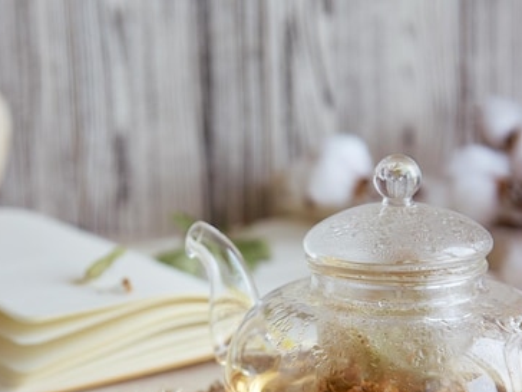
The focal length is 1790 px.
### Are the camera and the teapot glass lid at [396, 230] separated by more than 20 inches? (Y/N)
Y

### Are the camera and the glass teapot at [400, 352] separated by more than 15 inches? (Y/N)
Y

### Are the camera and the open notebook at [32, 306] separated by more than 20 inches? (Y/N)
Y

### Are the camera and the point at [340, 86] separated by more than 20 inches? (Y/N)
Y

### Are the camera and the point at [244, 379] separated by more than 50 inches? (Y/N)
N

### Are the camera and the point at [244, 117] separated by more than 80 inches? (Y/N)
N

